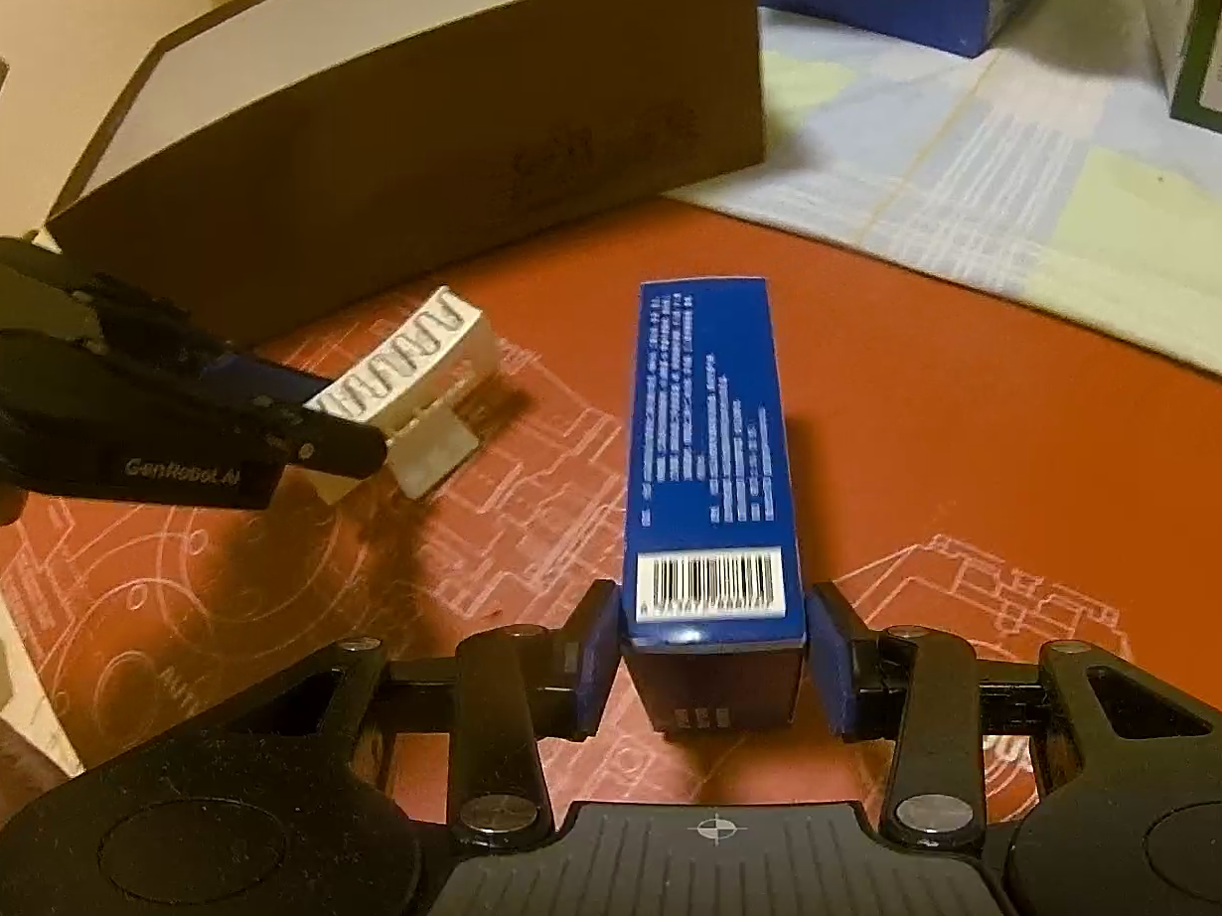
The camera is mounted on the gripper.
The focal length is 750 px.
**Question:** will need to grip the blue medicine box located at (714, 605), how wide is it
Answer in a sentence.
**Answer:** A grasp on the blue medicine box located at (714, 605) requires a jaw opening of about 0.032 m.

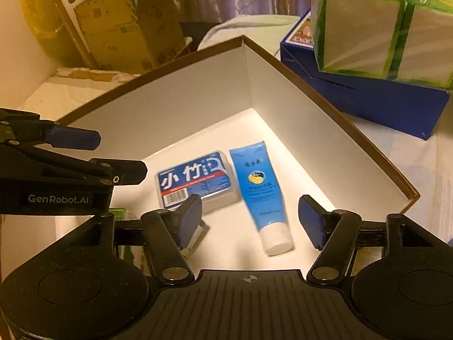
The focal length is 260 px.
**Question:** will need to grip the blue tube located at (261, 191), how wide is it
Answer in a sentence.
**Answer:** A grasp on the blue tube located at (261, 191) requires a jaw opening of about 0.038 m.

